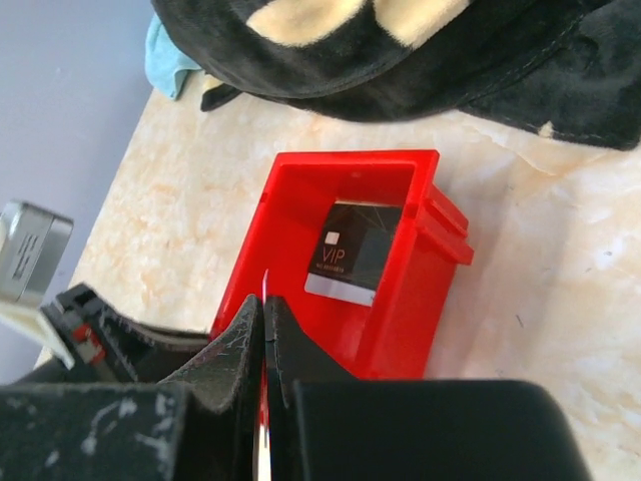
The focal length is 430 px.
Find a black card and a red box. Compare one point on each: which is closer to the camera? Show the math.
Black card: at (358, 232), depth ≈ 30.1 cm
Red box: at (375, 338), depth ≈ 20.9 cm
Comparison: 20.9 < 30.1
Closer: red box
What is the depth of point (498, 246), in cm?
26.1
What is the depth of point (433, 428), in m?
0.032
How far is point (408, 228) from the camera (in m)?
0.215
